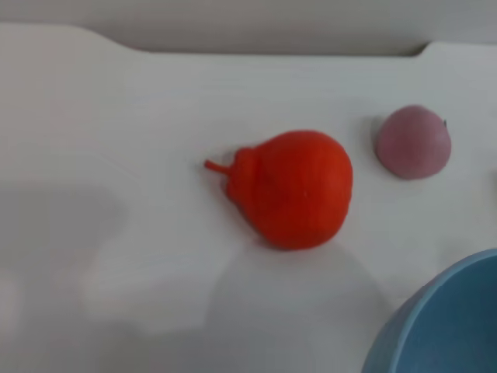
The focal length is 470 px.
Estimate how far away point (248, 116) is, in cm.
38.0
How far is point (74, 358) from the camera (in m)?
0.253
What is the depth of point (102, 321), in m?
0.267
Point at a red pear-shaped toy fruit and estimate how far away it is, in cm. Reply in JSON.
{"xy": [291, 187], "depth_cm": 30.3}
